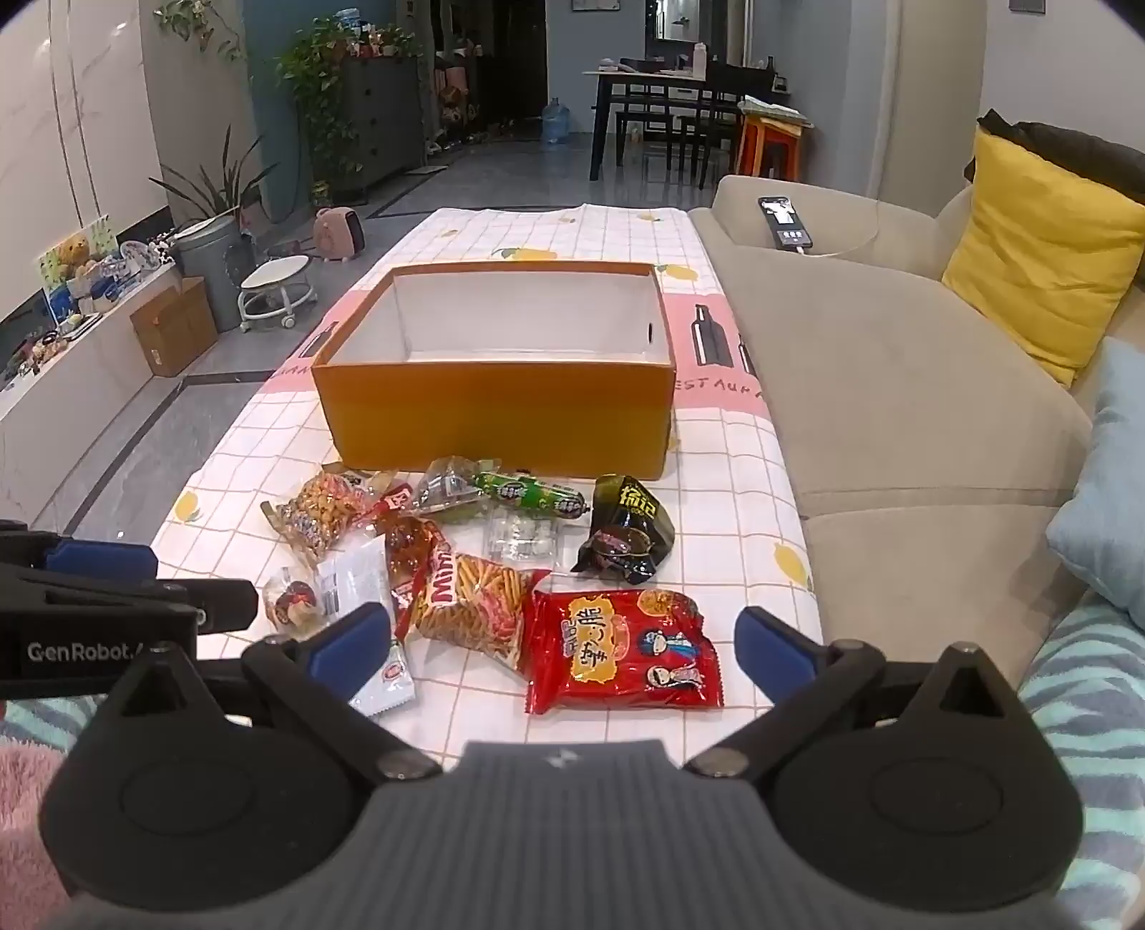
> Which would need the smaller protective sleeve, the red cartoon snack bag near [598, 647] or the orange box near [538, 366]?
The red cartoon snack bag
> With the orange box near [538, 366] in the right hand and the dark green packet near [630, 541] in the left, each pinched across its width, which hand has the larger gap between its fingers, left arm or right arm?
Right arm
